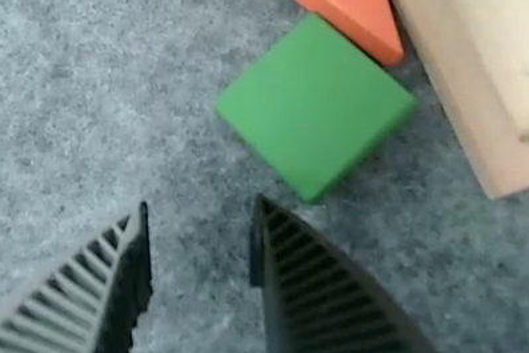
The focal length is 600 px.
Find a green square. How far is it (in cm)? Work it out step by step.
Position in the image: (313, 104)
Opposite edges: (261, 157), (365, 55)
Size in the image = sqrt((365 - 261)^2 + (157 - 55)^2) = 146 px
Physical size: about 3.3 cm
Depth = focal length * physical size / size in the image = 600 * 3.3 / 146 = 13.6 cm
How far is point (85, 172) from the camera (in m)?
0.155
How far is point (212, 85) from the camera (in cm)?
15.5
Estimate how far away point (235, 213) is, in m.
0.149
